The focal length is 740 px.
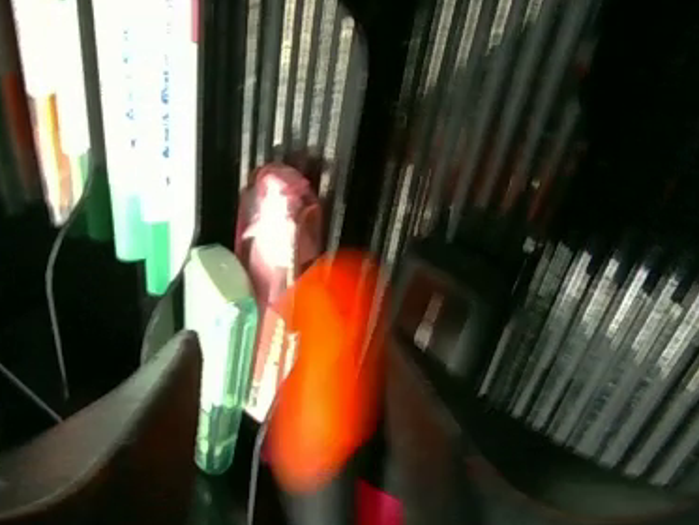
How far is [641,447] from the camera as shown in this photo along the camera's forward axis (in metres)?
0.156

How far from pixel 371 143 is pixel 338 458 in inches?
2.68

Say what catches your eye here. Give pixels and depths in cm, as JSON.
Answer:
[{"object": "white-and-green highlighter", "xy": [137, 68], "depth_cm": 18.1}, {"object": "smeared orange highlighter", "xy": [325, 368], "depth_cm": 15.8}]

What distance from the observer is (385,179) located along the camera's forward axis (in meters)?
0.161

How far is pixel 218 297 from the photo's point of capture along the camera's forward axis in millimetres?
180

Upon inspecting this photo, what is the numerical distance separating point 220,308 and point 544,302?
77 millimetres

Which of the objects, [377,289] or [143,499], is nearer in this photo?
[143,499]

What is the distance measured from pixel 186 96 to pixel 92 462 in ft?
0.363

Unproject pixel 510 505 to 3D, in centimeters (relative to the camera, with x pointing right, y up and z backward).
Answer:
(1.5, -2.3, -7.1)

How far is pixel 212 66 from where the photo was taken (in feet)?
0.572

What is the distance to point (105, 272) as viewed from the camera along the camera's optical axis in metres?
0.242

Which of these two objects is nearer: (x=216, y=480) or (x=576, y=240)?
(x=576, y=240)

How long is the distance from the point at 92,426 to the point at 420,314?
8.0 centimetres

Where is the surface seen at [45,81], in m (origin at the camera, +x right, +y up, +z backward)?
(-0.089, 0.053, -0.210)

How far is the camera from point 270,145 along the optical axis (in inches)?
6.99

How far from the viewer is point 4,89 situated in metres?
0.223

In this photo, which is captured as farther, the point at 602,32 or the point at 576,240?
the point at 576,240

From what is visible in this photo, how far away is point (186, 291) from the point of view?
0.633 ft
